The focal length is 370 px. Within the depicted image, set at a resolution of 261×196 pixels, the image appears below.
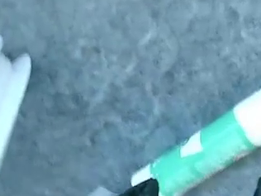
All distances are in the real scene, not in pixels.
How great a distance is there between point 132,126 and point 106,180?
0.03 metres

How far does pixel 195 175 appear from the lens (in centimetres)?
16.3

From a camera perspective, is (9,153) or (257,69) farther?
(9,153)

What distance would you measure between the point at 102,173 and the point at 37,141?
0.04m

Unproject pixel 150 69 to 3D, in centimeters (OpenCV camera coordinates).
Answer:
(1.0, -1.4, 18.3)

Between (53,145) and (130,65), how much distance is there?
0.07 meters

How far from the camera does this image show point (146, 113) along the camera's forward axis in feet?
0.61

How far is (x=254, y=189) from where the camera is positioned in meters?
0.17

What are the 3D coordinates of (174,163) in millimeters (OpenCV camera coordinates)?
(20, 30, 166)

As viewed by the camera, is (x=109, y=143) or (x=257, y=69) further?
(x=109, y=143)

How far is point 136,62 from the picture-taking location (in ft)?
0.61

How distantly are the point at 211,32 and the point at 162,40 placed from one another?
0.080ft

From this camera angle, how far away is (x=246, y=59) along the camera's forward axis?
0.537 ft

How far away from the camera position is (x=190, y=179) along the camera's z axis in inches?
6.47

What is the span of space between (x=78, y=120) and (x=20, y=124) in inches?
1.44

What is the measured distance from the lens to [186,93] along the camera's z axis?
0.18m

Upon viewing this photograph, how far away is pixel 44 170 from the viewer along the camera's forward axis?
0.22 meters

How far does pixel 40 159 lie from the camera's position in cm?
21.7

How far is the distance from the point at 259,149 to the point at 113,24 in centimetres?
9.3

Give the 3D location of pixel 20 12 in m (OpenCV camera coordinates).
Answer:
(-0.056, -0.044, 0.208)

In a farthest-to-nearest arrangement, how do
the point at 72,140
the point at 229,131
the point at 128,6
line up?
the point at 72,140, the point at 128,6, the point at 229,131

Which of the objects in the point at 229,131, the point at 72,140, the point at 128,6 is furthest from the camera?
the point at 72,140
